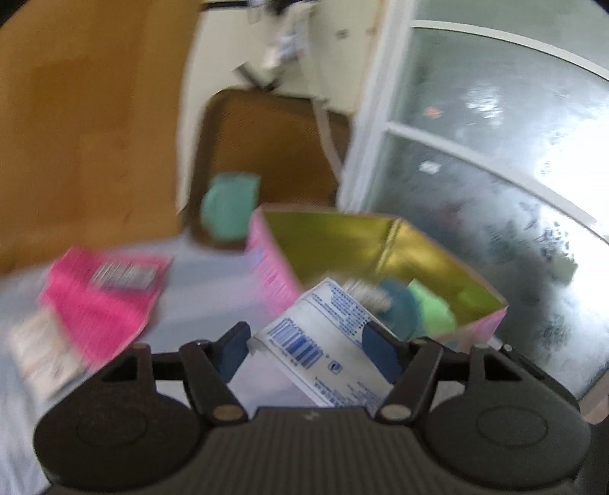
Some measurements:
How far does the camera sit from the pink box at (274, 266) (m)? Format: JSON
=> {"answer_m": 0.331}
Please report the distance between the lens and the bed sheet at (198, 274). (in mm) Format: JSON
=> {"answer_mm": 380}
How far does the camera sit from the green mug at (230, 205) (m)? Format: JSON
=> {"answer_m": 0.461}
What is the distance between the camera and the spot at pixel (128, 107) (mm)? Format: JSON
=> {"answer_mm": 326}
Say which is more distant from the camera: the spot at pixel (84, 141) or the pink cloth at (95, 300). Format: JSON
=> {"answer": "spot at pixel (84, 141)"}
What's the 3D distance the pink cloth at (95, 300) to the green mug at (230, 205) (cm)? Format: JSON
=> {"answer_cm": 27.1}
